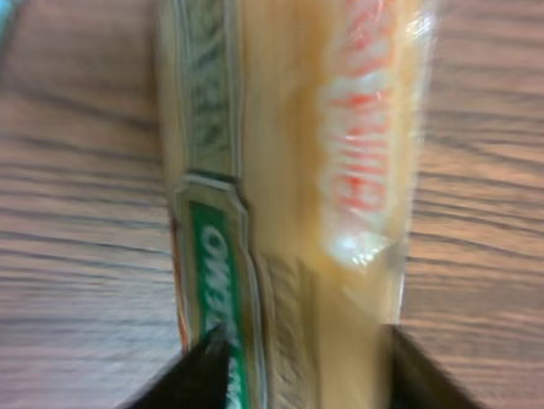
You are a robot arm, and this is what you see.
Depth reading at the spot at (73, 154) in millimetres? Return JSON. Answer: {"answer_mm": 120}
Checking: how far is the spot at (56, 23) from my camera right now in millimetres? Return JSON. Answer: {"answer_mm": 110}
camera to the spot at (440, 176) distance pls
I need it in millimetres. Return JSON. Answer: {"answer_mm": 139}
Distance of the spot at (512, 0) from the lens in millimetres? Return JSON. Answer: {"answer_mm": 125}
What's the distance to the spot at (15, 38) from the camera position in millimetres? Return JSON. Answer: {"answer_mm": 110}
How far back from the lens is the spot at (65, 127) in millimetres? Return JSON. Answer: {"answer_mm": 118}
How far does the spot at (147, 187) lie from the point of view of this shot in millimetres? Return JSON. Answer: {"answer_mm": 126}
